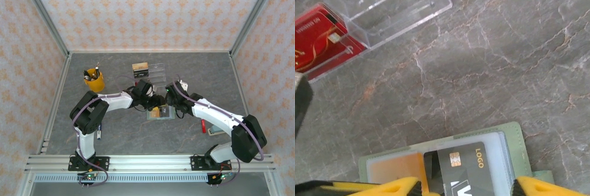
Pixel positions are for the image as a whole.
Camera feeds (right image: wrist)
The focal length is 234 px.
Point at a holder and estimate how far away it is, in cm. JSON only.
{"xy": [515, 140], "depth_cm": 19.0}
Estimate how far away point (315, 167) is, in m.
0.246
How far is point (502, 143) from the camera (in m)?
0.186
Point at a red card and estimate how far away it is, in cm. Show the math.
Position in the image: (309, 48)
Endpoints: (295, 19), (328, 69)
Size in pixels = √((328 − 295)² + (69 − 19)²) = 60 px
Physical size ≈ 5.9 cm
Distance = focal length × physical size ÷ size in pixels = 234 × 5.9 ÷ 60 = 23.0 cm
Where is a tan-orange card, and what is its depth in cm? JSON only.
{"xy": [393, 168], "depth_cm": 21.3}
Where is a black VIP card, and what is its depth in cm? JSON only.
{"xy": [467, 190], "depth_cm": 19.0}
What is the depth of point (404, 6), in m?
0.244
